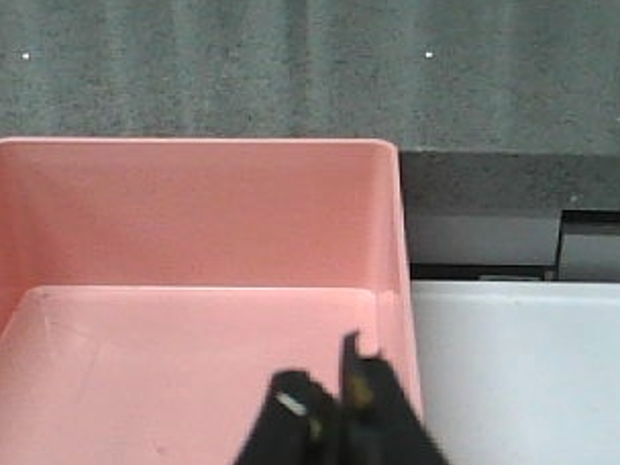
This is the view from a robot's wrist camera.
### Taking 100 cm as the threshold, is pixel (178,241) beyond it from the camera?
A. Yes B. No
B

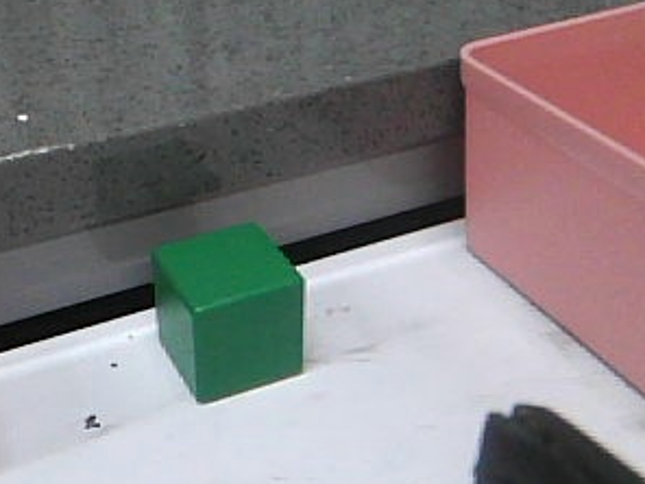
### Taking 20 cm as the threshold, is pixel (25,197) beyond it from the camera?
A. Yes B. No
A

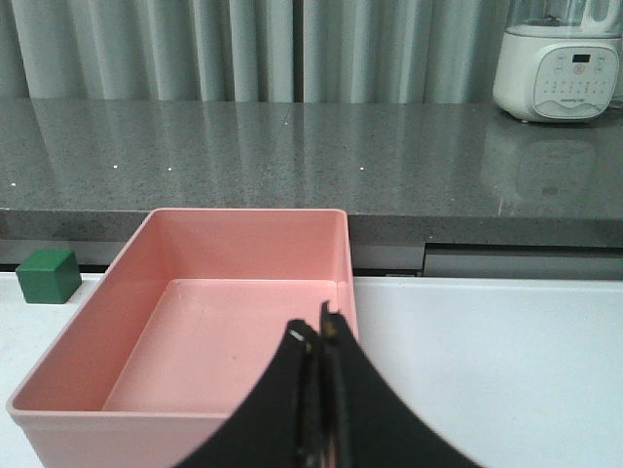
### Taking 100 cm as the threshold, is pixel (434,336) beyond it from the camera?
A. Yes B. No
B

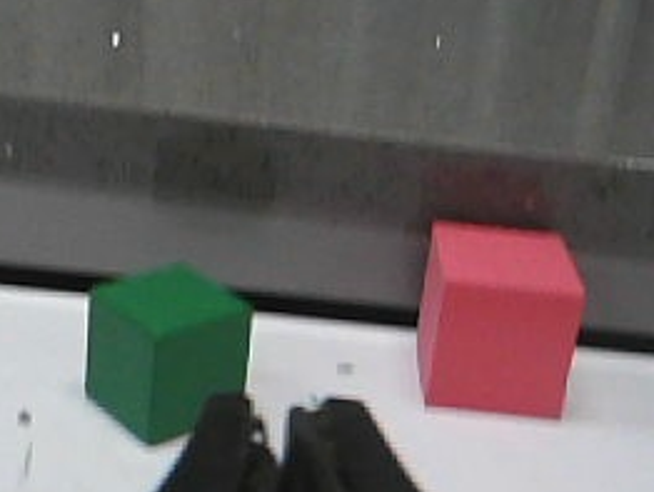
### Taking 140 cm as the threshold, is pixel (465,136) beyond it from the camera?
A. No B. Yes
A

